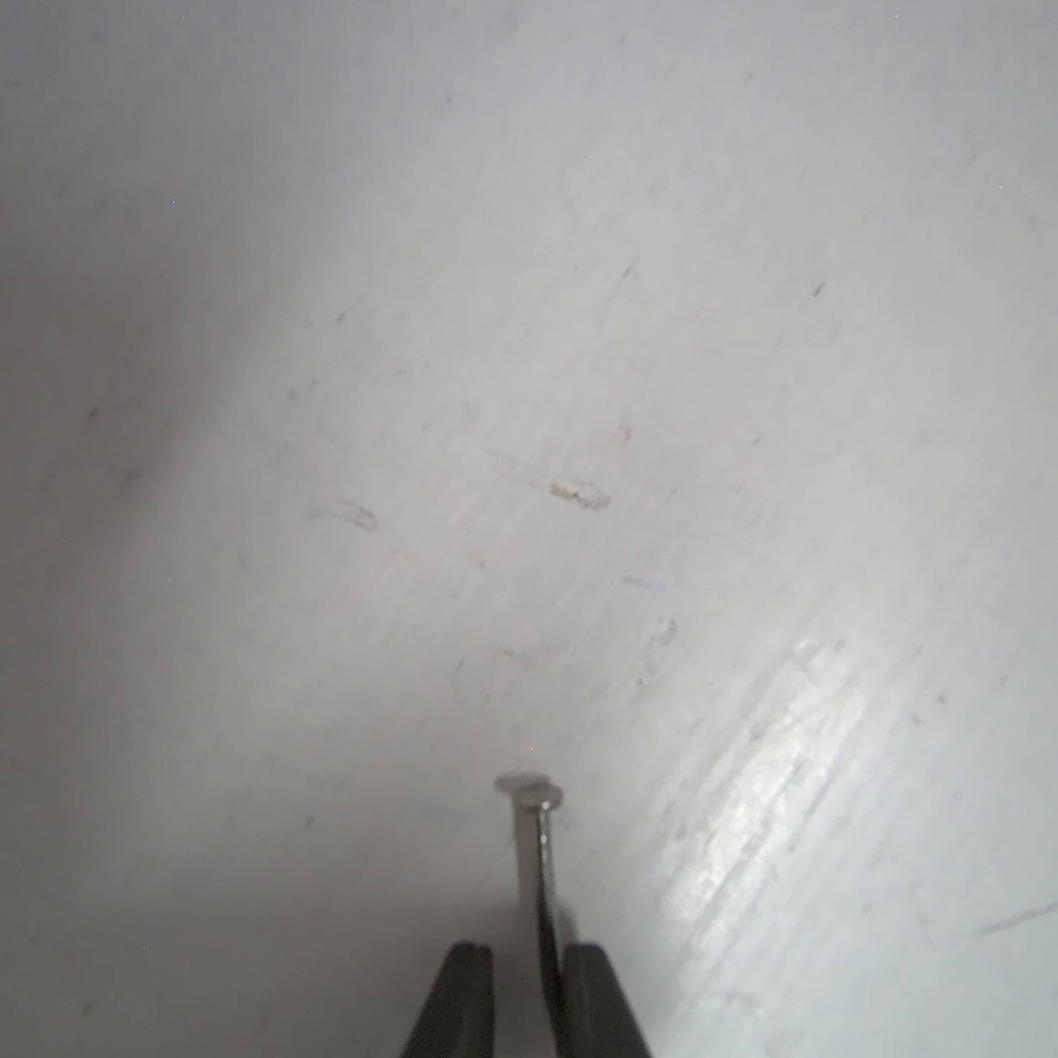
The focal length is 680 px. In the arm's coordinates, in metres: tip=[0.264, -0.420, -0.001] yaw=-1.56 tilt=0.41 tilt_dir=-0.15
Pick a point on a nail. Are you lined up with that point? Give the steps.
Nail: pixel (549, 927)
Where the gripper would land: (534, 975)
Offset right in the image ≈ 0.001 m
Offset up in the image ≈ 0.013 m
Image right, in the arm's axes = (cos(yaw), sin(yaw)) = (cos(-1.56), sin(-1.56)) = (0.011, -1.000)
Image up, in the arm's axes = (-sin(yaw), cos(yaw)) = (1.000, 0.011)
Move = offset right × image right + offset up × image up = 0.001 × (0.011, -1.000) + 0.013 × (1.000, 0.011) = (0.013, -0.001) m
New position = tip + move = (0.264, -0.420) + (0.013, -0.001) = (0.277, -0.421) m
Length of the move = √(0.013² + (-0.001)²) = 0.013 m
Lined up (within 0.02 m)? 0.013 < 0.02, so yes
